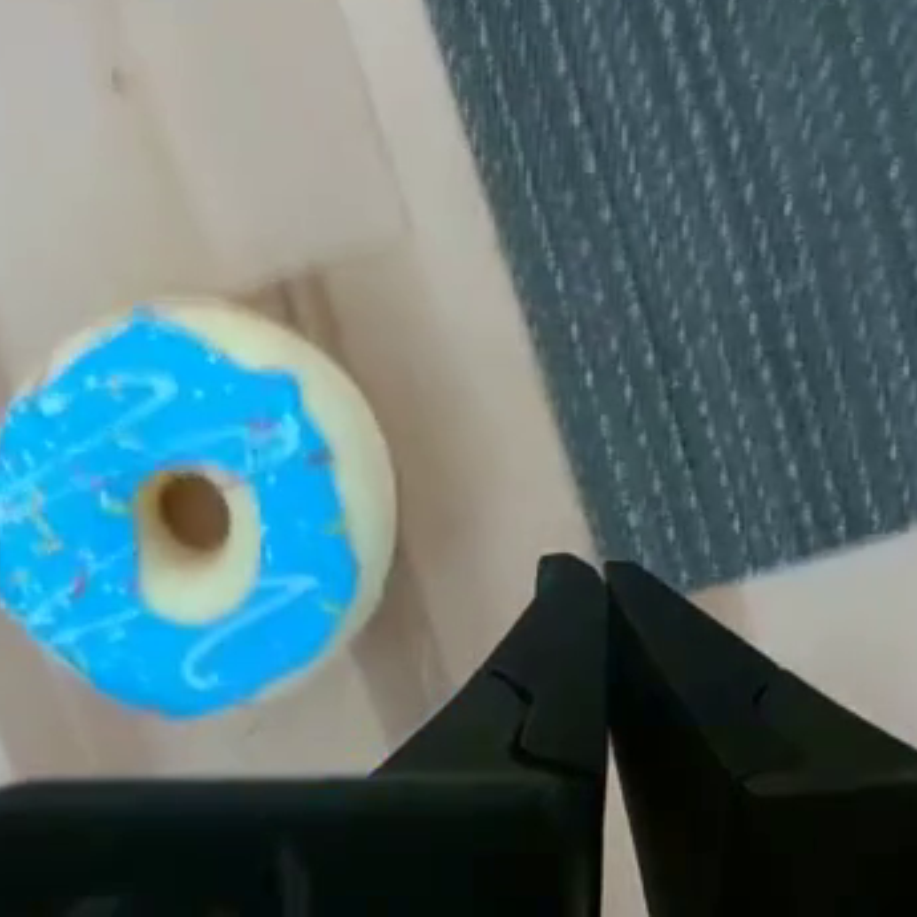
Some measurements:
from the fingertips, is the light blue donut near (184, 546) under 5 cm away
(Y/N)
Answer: N.
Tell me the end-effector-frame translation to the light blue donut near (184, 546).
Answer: 7.9 cm left, 2.6 cm down, 6.3 cm forward.
